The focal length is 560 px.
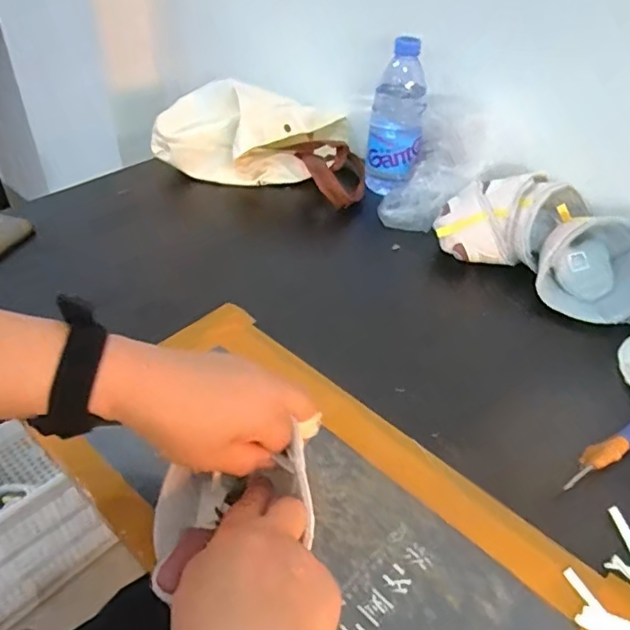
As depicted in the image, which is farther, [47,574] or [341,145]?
[47,574]

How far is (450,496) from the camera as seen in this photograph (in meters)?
0.423

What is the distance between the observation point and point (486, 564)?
0.378 m

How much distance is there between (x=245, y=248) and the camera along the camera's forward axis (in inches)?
28.57

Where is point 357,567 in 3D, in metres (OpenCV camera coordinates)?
(0.028, 0.168, 0.372)

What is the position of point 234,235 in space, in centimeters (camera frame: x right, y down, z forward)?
(-10.7, -10.6, 73.7)

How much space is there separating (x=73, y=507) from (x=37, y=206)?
0.545 metres

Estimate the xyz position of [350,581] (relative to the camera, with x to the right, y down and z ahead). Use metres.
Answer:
(0.023, 0.174, 0.364)

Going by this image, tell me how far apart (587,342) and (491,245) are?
0.146 meters

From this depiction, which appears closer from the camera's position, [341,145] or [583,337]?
[583,337]

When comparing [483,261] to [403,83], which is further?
[403,83]

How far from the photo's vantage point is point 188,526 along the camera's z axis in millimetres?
378

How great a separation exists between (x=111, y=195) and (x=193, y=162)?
11.9 centimetres

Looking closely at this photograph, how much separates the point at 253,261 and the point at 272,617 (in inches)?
19.63

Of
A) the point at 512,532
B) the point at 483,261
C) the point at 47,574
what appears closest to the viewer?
the point at 512,532

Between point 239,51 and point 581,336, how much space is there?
144.4 cm

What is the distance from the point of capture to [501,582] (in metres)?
0.368

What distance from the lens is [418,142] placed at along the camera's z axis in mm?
738

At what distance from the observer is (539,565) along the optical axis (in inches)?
14.94

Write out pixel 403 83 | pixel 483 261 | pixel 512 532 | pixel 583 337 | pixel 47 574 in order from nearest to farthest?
pixel 512 532 → pixel 583 337 → pixel 483 261 → pixel 403 83 → pixel 47 574

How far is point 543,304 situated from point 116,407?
18.40 inches

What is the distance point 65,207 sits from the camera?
0.724m

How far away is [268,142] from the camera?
76.3cm
